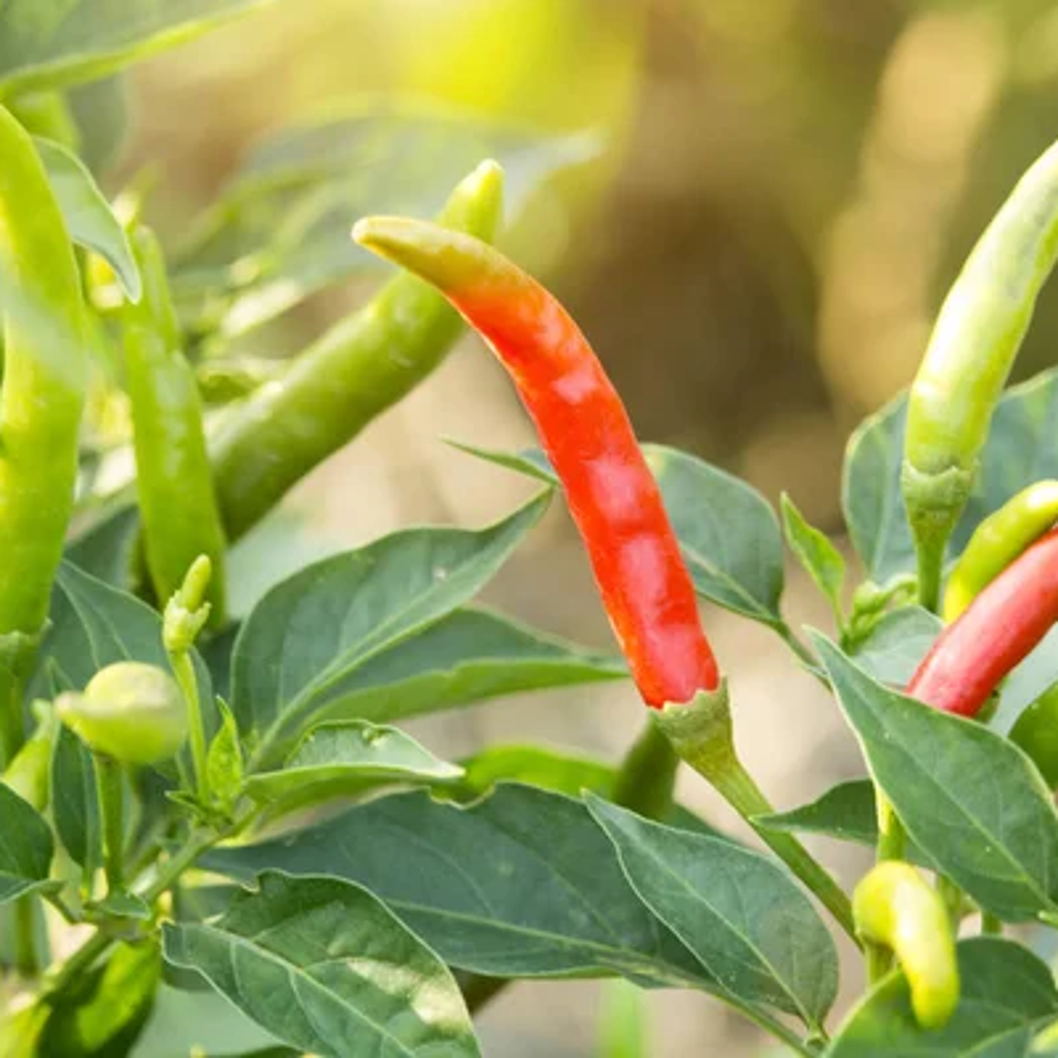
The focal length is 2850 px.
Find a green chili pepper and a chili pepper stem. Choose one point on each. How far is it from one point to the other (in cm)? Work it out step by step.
Green chili pepper: at (22, 400), depth ≈ 26.9 cm
Chili pepper stem: at (741, 792), depth ≈ 27.8 cm
Offset across the image ≈ 7.8 cm
Depth offset = 27.8 − 26.9 = 0.9 cm
Total distance = √(offset across the image² + depth offset²) = √(7.8² + 0.9²) = 7.9 cm
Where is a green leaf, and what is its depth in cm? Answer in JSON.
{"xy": [490, 884], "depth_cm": 28.4}
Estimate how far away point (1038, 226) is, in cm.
27.4
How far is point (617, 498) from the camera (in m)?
0.275
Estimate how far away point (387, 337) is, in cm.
30.5
